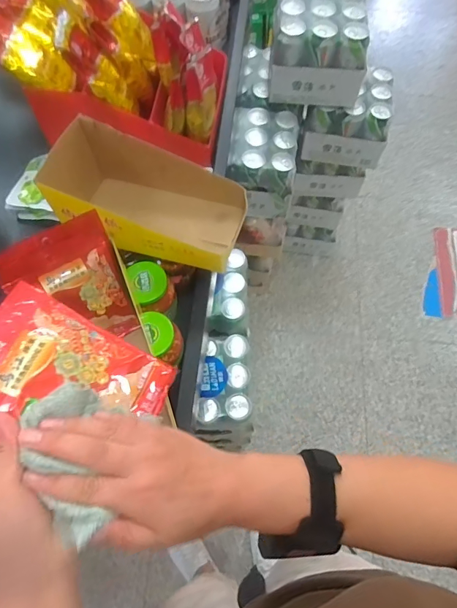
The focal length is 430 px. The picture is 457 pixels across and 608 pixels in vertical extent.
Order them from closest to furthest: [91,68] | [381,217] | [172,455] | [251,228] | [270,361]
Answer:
[172,455] → [91,68] → [251,228] → [270,361] → [381,217]

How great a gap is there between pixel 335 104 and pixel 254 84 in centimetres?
20.0

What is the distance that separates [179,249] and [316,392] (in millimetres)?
943

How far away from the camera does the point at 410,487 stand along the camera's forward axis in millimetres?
333

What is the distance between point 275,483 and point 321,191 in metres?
1.052

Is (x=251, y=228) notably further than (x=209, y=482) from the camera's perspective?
Yes

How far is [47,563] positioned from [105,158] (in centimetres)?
51.2

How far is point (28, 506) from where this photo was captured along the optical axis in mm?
306

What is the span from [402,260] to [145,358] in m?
1.335

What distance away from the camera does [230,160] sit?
2.965 ft

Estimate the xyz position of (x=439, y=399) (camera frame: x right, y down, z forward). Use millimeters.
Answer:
(669, 303, 1353)

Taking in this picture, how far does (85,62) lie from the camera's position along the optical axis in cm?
63.3

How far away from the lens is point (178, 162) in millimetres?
606

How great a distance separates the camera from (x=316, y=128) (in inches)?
40.73

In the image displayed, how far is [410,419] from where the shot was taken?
1.335m

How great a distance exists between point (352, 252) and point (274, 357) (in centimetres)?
52.2

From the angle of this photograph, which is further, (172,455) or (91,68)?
(91,68)

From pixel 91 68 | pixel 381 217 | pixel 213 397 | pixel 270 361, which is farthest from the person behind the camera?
pixel 381 217

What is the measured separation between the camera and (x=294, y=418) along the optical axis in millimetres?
1332

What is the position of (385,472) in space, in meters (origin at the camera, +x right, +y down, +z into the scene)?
(0.126, 0.135, 0.344)

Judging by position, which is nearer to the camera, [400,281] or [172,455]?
[172,455]

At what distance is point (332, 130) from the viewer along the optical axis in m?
1.021

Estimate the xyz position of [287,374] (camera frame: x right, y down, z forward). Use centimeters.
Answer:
(19.3, 22.8, 140.0)
